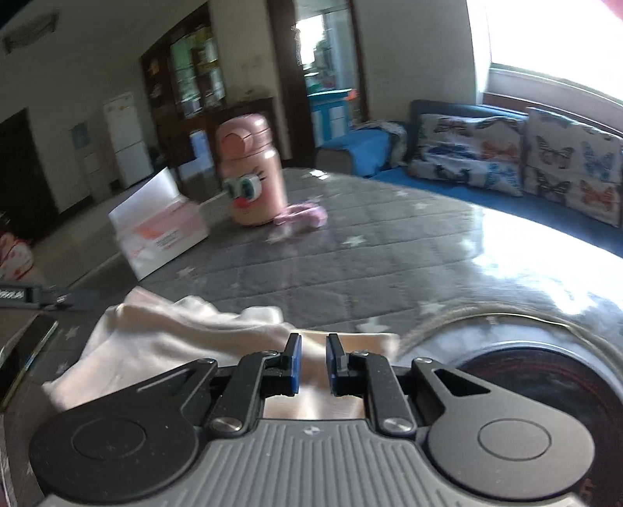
- grey quilted table cover visible? Reply YES or NO.
- YES
- Along the viewing direction, how far away is the crumpled cream garment seen at x=163, y=335?
- About 0.2 m from the camera.
- Please report the distance between the lens and the surface at x=271, y=124.
- Roughly 2.5 m.
- Can you tell me which is farther away, the surface at x=65, y=250 or the surface at x=162, y=119?
- The surface at x=162, y=119 is further.
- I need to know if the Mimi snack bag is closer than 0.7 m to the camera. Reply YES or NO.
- I can't see the Mimi snack bag here.
